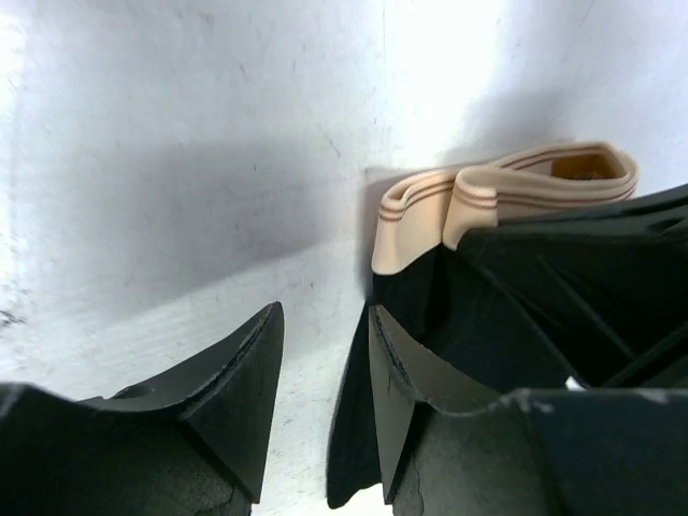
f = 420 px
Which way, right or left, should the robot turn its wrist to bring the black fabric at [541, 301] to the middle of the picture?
right
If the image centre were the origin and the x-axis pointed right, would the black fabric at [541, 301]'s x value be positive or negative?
positive
